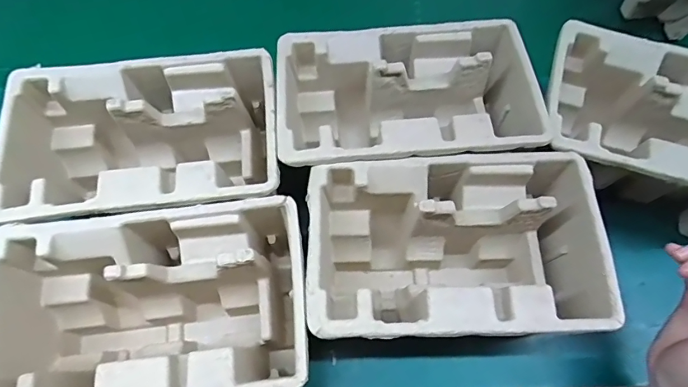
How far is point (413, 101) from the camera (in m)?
0.365
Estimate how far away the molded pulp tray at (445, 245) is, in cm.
37.9
